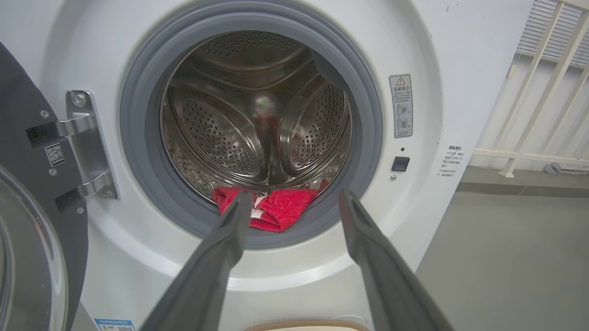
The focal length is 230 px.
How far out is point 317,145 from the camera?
2.238 ft

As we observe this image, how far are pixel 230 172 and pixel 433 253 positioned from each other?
0.81 metres

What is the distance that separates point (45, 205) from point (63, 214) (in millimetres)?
24

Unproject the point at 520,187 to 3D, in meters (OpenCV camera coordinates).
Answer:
(1.457, 0.056, 1.386)

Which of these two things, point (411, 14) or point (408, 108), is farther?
point (408, 108)

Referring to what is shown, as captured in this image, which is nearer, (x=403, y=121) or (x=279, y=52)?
(x=403, y=121)

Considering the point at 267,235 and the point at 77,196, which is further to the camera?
the point at 267,235

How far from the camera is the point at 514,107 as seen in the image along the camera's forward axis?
1284 mm

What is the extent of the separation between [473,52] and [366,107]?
0.437 feet

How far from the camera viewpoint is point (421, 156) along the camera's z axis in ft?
1.05

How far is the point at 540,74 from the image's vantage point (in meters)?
1.22

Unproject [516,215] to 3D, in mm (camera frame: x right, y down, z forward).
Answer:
(1218, 205, 1182)

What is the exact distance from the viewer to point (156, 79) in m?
0.25

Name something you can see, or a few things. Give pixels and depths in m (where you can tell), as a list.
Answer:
- door hinge bracket [87, 147]: 0.260 m
- grey rubber ring [294, 238]

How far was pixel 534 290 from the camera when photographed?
733 mm

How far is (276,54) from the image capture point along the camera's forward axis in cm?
54.5

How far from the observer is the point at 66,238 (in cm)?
23.4

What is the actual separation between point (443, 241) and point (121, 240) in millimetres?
1091
